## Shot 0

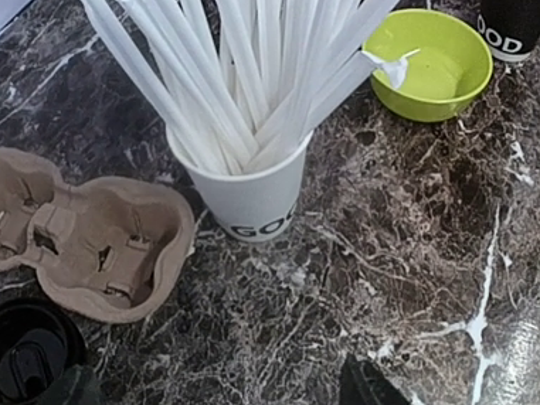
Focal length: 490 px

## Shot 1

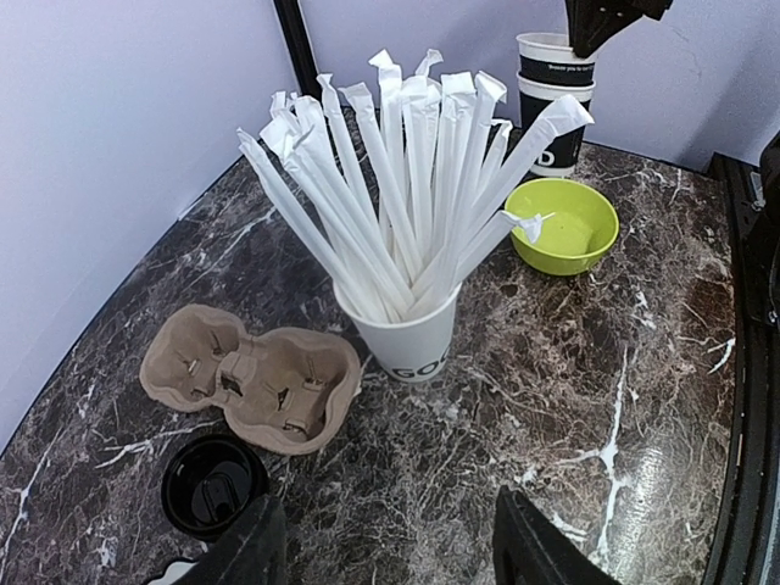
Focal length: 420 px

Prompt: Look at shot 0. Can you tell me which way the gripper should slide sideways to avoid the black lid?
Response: Right.

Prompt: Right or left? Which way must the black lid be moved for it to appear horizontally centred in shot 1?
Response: Right.

